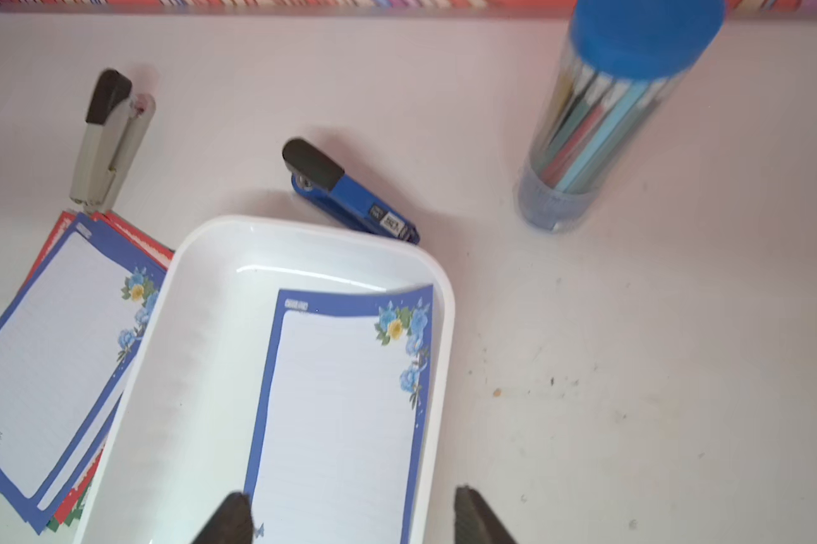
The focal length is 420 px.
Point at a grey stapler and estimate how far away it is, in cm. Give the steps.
Pixel: (121, 113)
Edges: (81, 206), (131, 82)
Size in pixels = √((131 - 81)² + (206 - 82)²) = 134 px
Physical size ≈ 14.8 cm
Distance = focal length · physical size / size in pixels = 420 · 14.8 / 134 = 46.4 cm
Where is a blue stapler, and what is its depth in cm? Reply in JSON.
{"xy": [323, 182], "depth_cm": 40.3}
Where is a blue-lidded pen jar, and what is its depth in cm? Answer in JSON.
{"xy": [647, 18], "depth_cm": 21.8}
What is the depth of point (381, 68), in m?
0.494
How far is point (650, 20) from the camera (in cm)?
21.8
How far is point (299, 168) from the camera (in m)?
0.408
